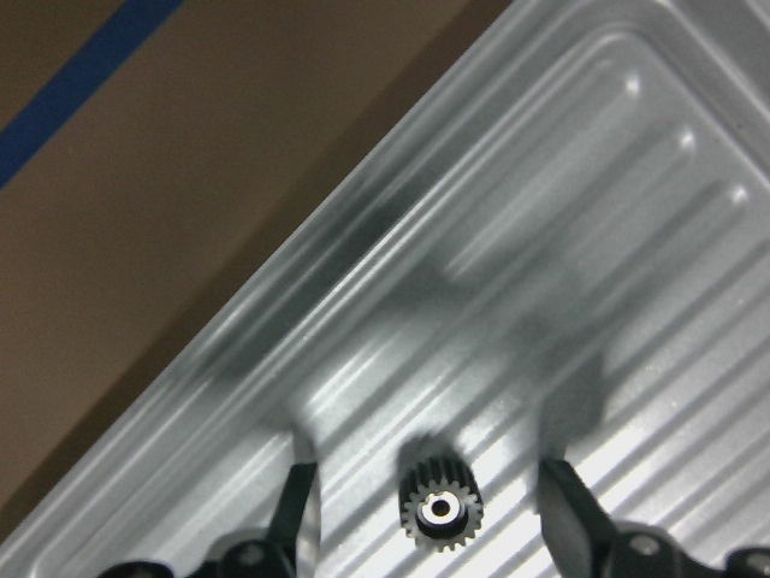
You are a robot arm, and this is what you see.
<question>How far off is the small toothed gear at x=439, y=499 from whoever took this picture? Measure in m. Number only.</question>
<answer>0.144</answer>
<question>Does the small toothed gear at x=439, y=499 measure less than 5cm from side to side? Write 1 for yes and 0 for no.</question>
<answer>1</answer>
